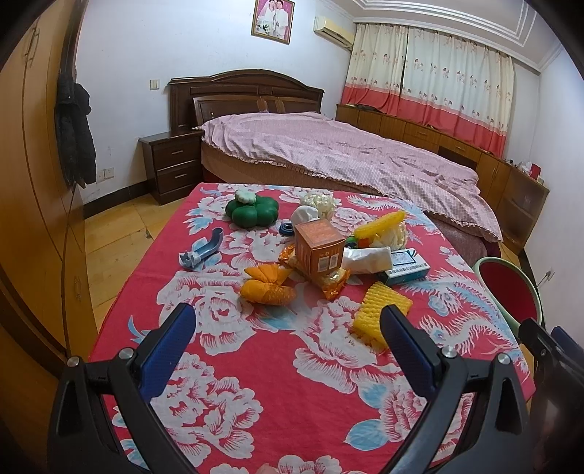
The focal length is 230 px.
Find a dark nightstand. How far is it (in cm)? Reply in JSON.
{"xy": [173, 165], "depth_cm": 144.6}
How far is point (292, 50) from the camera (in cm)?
196.5
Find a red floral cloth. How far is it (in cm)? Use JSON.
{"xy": [280, 387], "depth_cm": 17.0}
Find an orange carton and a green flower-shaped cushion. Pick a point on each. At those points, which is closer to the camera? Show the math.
Orange carton: at (319, 244), depth ~ 23.9 cm
Green flower-shaped cushion: at (262, 213), depth ~ 37.0 cm
Comparison: 23.9 < 37.0
Closer to the camera: orange carton
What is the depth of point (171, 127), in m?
1.559
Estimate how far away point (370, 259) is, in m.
0.272
